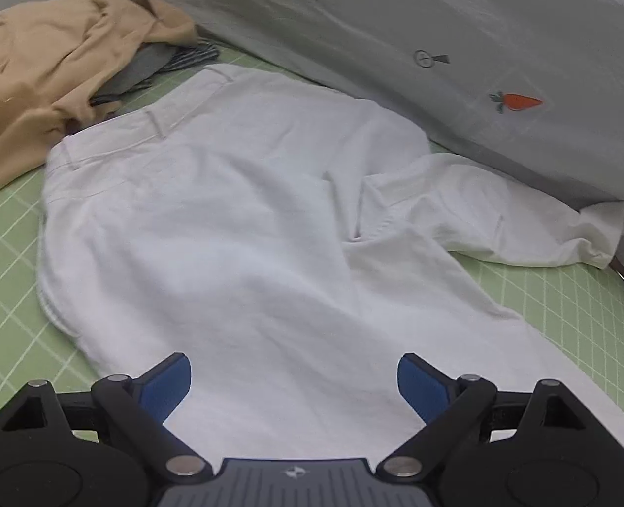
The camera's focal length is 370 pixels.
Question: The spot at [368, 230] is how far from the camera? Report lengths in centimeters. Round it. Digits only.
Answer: 33

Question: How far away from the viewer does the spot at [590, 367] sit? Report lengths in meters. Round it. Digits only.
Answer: 0.38

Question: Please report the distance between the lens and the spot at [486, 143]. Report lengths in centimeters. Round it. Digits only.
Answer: 48

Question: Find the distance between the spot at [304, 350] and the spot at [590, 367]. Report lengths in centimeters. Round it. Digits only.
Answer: 42

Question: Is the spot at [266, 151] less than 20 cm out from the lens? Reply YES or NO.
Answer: NO

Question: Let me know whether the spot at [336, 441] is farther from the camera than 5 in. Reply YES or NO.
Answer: YES

